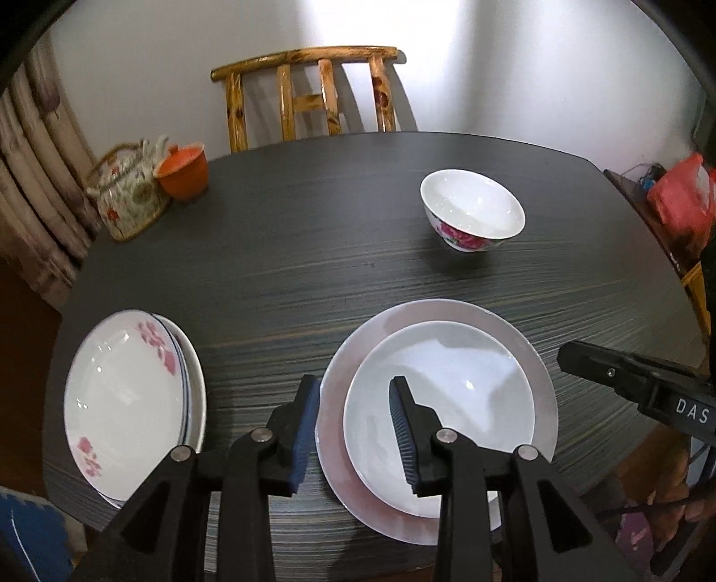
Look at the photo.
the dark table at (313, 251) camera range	10.6 inches
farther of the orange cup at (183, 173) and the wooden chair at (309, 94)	the wooden chair
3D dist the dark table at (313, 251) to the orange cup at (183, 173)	9.0 inches
